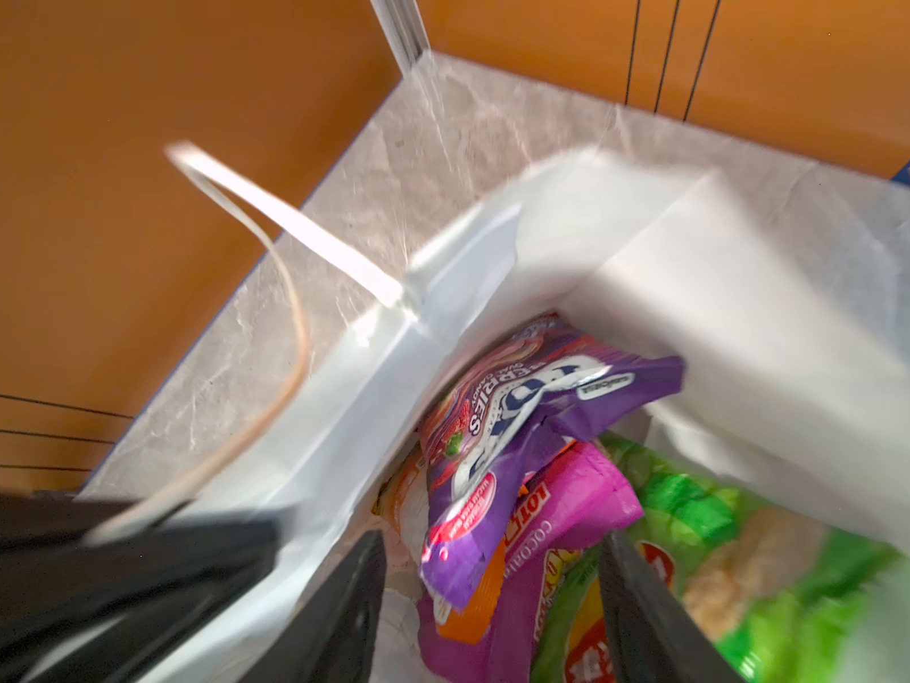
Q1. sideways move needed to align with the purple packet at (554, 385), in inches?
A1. right 1.1 in

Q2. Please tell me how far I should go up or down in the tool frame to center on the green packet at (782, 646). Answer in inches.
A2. down 2.3 in

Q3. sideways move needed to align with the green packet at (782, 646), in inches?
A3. right 3.9 in

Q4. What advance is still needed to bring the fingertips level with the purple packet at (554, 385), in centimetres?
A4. 6.5 cm

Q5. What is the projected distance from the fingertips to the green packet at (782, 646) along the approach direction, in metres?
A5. 0.007 m

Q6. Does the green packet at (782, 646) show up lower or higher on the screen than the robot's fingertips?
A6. lower

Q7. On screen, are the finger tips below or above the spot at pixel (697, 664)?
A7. above

